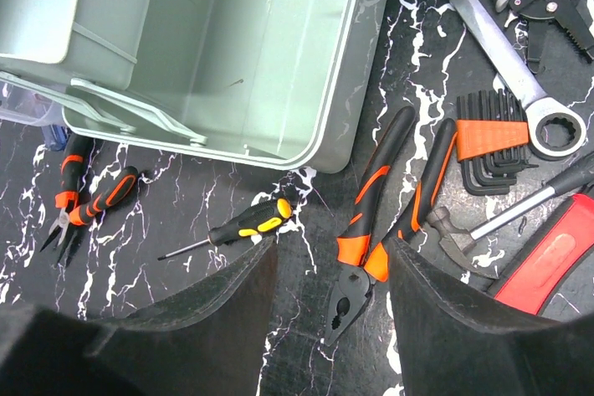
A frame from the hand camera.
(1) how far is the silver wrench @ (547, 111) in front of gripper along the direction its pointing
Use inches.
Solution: Approximately 5 inches.
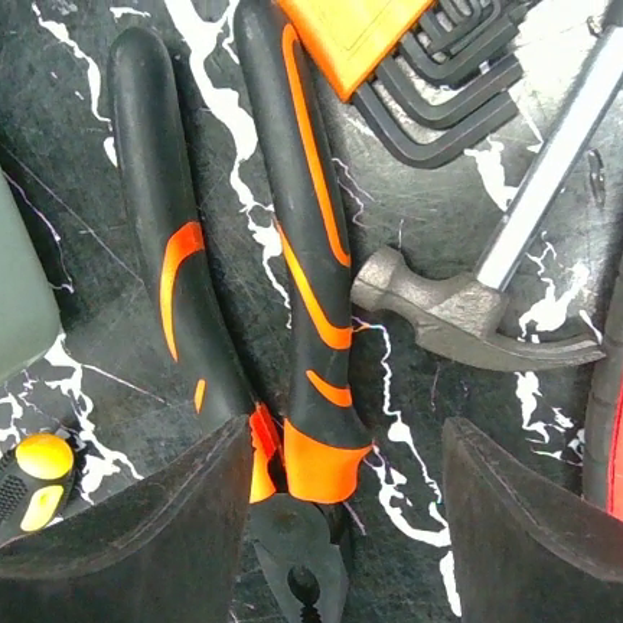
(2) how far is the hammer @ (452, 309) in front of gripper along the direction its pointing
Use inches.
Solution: Approximately 1 inch.
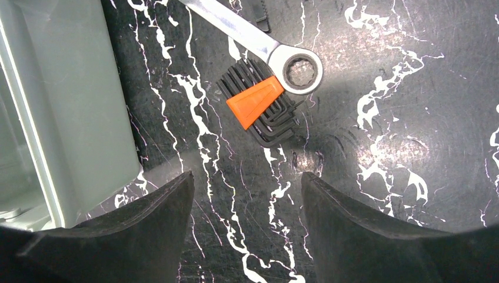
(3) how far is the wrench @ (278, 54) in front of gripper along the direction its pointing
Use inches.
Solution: Approximately 4 inches.
